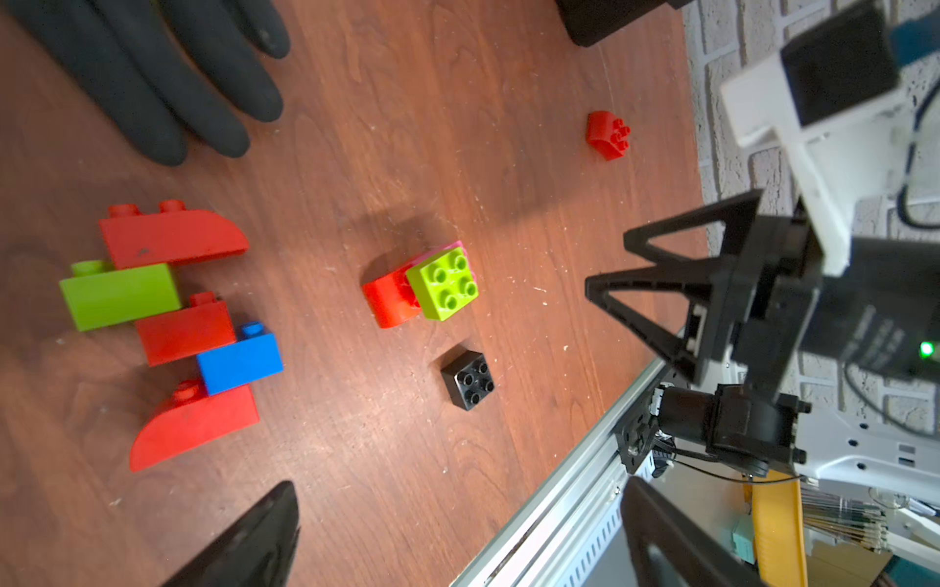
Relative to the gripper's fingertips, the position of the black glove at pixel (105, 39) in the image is higher.
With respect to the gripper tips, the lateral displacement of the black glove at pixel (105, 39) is 0.15 m to the left.
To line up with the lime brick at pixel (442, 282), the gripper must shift left.
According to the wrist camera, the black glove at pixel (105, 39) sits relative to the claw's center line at 0.12 m up.
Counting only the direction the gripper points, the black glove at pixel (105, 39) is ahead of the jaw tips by 0.10 m.
